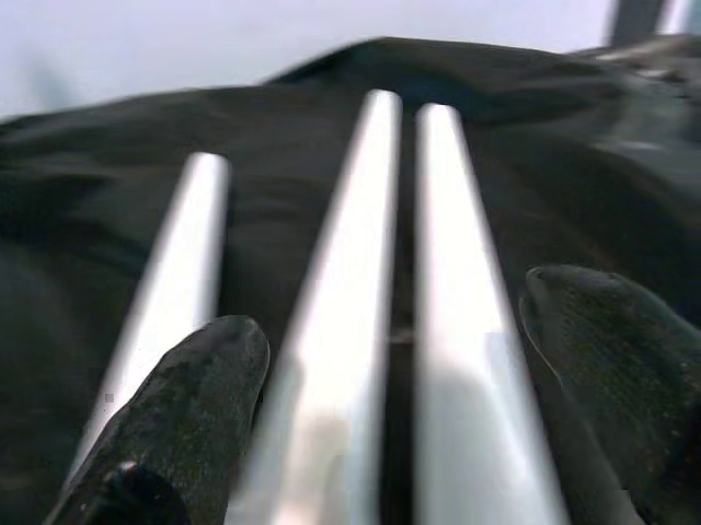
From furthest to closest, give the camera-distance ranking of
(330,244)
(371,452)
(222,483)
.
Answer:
1. (330,244)
2. (371,452)
3. (222,483)

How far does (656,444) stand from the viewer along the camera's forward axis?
0.06m

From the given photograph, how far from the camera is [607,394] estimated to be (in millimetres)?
73

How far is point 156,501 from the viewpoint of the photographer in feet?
0.19

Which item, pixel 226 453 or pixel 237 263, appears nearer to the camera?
pixel 226 453

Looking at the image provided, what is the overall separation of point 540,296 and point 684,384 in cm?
3.6

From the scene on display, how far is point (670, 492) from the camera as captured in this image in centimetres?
6.4

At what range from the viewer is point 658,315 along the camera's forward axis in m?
0.07

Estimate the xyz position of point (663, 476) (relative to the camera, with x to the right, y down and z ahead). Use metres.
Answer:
(0.044, 0.031, 0.063)

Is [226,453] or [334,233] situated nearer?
[226,453]

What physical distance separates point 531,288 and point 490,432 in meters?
0.04

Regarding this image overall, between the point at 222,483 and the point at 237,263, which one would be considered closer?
the point at 222,483

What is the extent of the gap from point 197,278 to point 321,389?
66 millimetres

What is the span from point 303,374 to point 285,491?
32 mm

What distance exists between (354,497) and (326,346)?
43 millimetres

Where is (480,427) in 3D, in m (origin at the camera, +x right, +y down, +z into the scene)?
(0.035, 0.046, 0.122)

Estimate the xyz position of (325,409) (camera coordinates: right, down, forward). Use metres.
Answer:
(-0.008, 0.042, 0.124)

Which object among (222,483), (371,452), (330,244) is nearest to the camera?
(222,483)

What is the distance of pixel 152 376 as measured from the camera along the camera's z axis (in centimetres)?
7.1

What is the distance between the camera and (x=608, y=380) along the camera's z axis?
0.237 feet

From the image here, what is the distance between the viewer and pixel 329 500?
109mm

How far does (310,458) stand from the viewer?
115 millimetres

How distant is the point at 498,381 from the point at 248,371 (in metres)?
0.08
